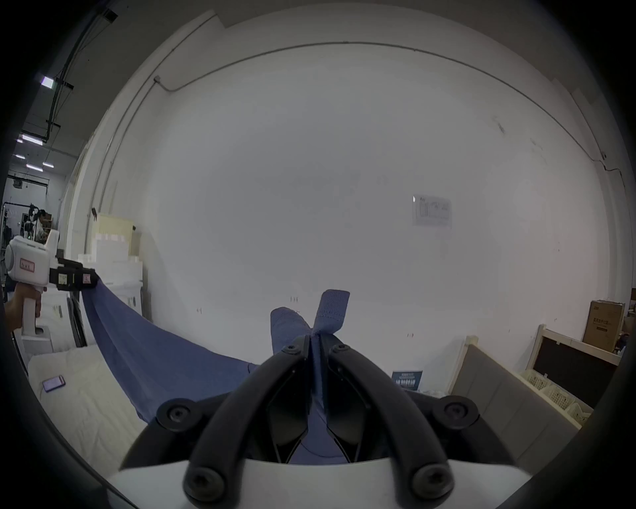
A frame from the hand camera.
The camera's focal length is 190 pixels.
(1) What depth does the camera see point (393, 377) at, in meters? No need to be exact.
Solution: That's 0.82 meters.
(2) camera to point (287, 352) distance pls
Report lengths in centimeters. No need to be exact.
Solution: Its depth is about 8 centimeters.
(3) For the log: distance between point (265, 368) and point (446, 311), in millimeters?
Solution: Roughly 1030 millimeters.
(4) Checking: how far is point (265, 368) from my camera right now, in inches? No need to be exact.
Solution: It's 3 inches away.
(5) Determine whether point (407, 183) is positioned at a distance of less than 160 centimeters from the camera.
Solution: yes
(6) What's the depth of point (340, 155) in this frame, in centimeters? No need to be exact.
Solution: 91 centimeters or so.
